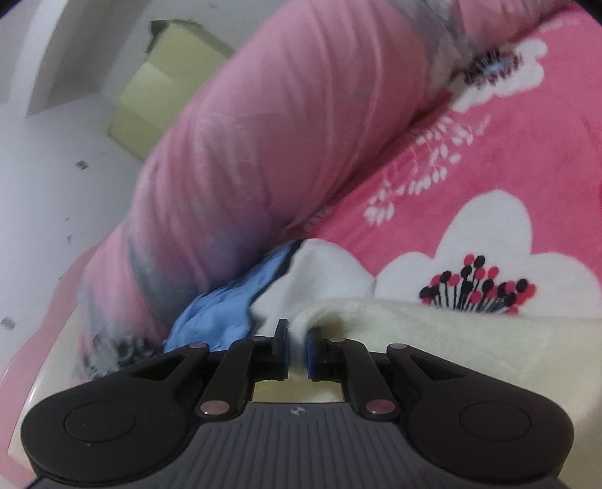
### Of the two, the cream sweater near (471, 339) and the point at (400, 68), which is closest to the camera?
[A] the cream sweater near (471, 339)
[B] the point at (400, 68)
A

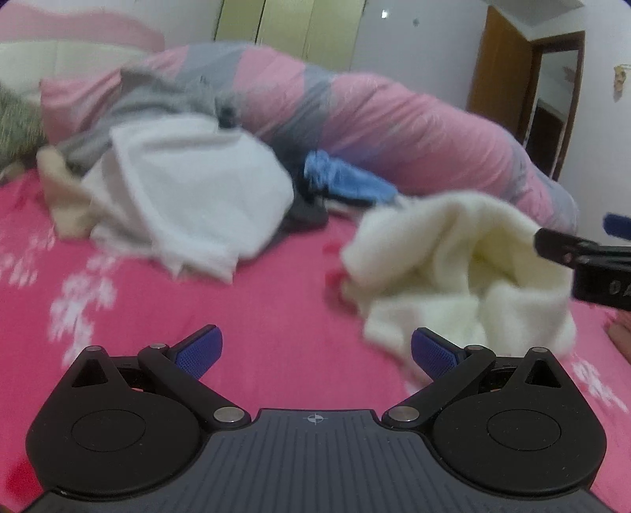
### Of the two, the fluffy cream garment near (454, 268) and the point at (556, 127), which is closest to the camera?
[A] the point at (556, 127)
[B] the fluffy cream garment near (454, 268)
B

